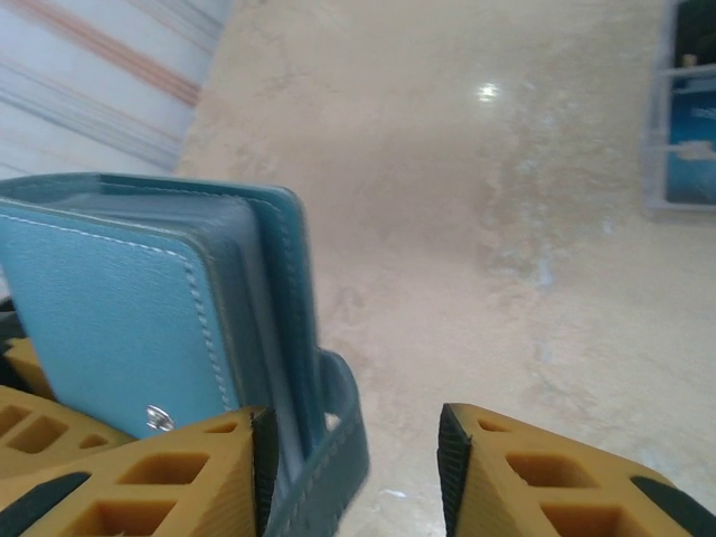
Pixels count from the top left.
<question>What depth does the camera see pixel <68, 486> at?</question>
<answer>6.1 cm</answer>
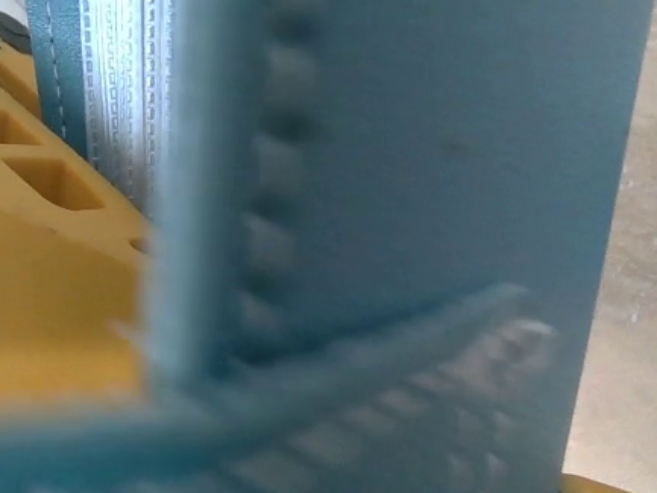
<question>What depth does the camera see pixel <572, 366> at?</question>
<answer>7.1 cm</answer>
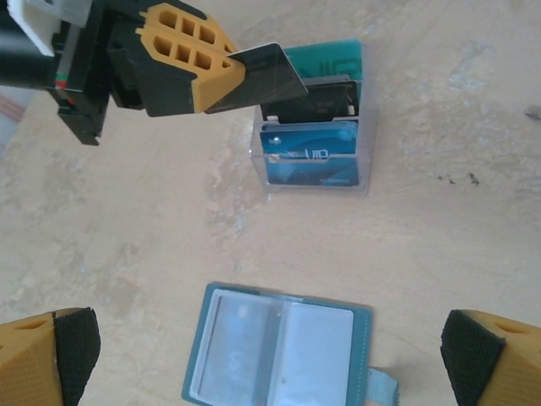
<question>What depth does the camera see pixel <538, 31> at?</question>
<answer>31.1 cm</answer>
